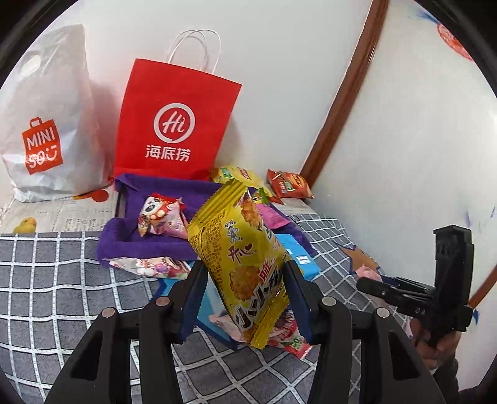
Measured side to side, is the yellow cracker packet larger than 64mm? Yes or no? No
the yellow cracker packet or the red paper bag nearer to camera yellow cracker packet
